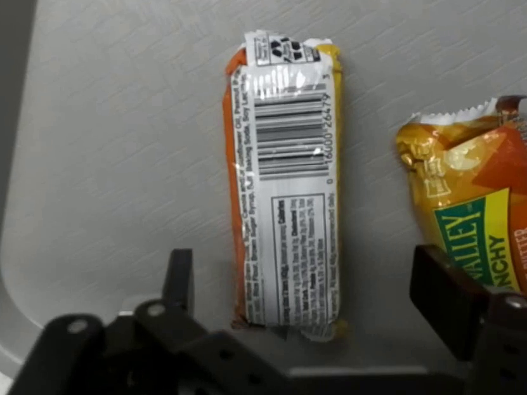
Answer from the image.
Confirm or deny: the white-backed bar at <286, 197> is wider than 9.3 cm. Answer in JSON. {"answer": false}
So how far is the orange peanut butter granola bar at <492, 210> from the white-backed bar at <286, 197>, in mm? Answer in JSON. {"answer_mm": 72}
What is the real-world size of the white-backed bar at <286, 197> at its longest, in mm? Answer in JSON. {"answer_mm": 107}
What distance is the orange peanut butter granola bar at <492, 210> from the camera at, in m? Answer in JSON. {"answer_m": 0.162}
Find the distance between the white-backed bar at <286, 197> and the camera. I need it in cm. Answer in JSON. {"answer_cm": 16.5}
